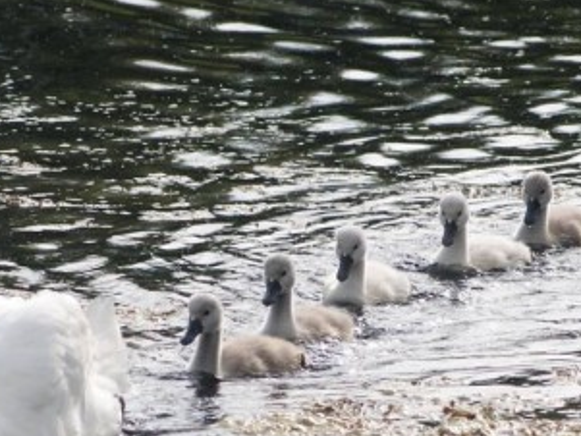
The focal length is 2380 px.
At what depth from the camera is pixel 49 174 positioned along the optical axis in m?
15.5

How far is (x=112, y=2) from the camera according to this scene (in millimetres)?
21970

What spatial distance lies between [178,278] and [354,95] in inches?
206

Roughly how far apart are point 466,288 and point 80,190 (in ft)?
8.98

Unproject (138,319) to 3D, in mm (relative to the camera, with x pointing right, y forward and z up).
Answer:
(-809, 12628, -537)

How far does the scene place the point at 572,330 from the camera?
12477mm

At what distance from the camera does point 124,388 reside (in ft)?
36.1

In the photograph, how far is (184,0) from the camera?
22.1 meters

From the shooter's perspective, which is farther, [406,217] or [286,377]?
[406,217]

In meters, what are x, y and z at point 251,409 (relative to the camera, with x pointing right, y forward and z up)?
(-0.18, 10.98, -0.89)

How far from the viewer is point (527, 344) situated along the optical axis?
40.0 feet

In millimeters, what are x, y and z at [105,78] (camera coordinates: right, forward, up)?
(-1464, 18831, 1106)

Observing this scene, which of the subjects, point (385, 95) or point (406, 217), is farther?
point (385, 95)

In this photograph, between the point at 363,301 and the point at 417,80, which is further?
the point at 417,80

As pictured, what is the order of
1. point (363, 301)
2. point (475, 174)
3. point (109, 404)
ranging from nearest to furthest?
point (109, 404) → point (363, 301) → point (475, 174)

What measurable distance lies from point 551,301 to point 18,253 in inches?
119

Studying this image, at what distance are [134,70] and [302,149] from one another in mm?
3101

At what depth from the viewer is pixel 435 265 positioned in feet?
46.3

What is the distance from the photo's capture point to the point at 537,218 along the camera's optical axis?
14655 millimetres

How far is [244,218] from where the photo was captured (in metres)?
14.6

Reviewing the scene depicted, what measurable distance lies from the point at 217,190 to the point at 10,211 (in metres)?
1.47

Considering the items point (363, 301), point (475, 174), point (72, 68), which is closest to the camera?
point (363, 301)

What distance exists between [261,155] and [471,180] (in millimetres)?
1445
